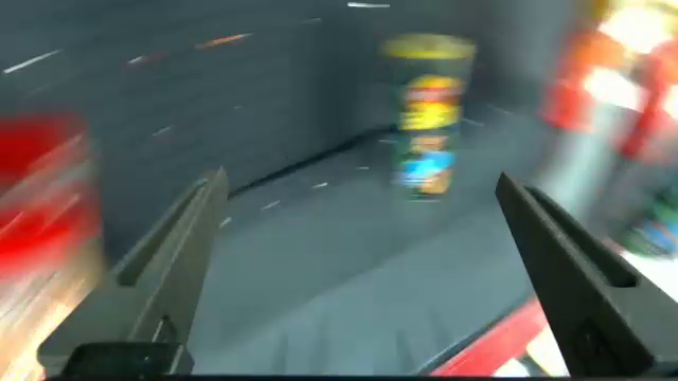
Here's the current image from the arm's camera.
Comparing the surface at 458,349 with the surface at 641,21, the object at greater depth is the surface at 641,21.
In this image, the depth of the surface at 201,116 is roughly 38.8 cm.
The camera's distance to the surface at 304,159 is greater than its distance to the surface at 114,225 by 10.2 cm.
The vector from the surface at 114,225 to the surface at 316,177 has a length of 25.4 cm.
The distance of the surface at 339,327 from the surface at 458,349 is about 11.3 cm.
Straight-line distance, the surface at 304,159 to the surface at 201,116: 15.1 cm.
